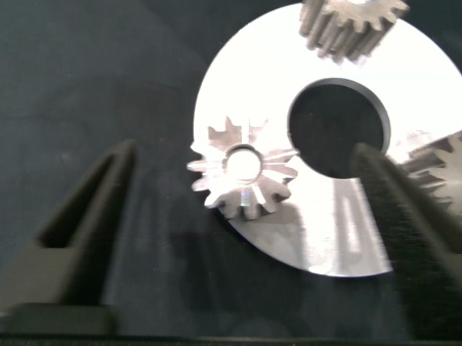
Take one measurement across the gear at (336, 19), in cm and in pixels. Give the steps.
Real span ≈ 4.3 cm
Edge pixels: (301, 19), (396, 19)
Apparent span = 396 − 301 = 95 px
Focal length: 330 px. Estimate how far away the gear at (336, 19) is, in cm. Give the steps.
Distance = focal length × real span ÷ apparent span = 330 × 4.3 ÷ 95 = 14.9 cm
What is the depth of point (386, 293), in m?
0.153
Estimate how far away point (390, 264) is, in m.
0.102
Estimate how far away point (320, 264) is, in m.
0.148
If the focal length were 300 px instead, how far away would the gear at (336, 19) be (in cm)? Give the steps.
Distance = focal length × real span ÷ apparent span = 300 × 4.3 ÷ 95 = 13.6 cm
